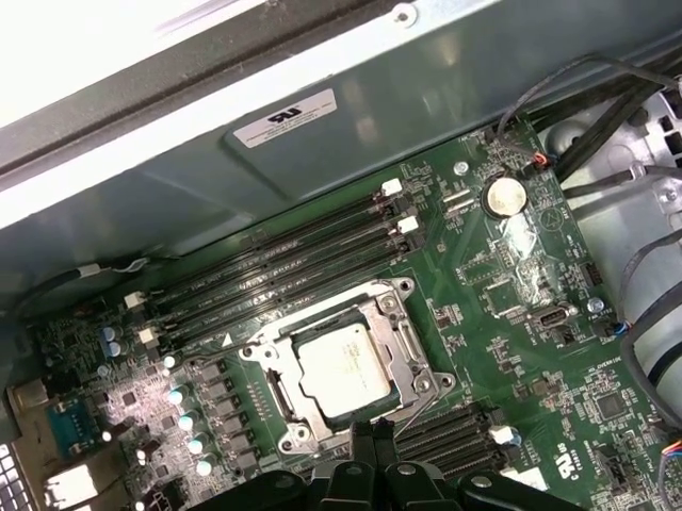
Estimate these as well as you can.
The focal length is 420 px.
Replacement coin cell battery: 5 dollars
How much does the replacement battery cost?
5 dollars
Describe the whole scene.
The photo looks down into an open metal computer case holding a green circuit board. A processor sits in a metal-framed socket with black memory slots on two sides of it, and dark cables run along the right. A black gripper reaches in from the bottom edge.
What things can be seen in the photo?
There is a green motherboard with a processor, memory slots, a coin cell battery and cables inside a metal case, plus a black gripper.
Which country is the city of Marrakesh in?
Morocco
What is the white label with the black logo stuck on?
The metal wall of the case
How far is the cpu located at (343, 367) from where the picture was taken?
roughly 22.1 cm
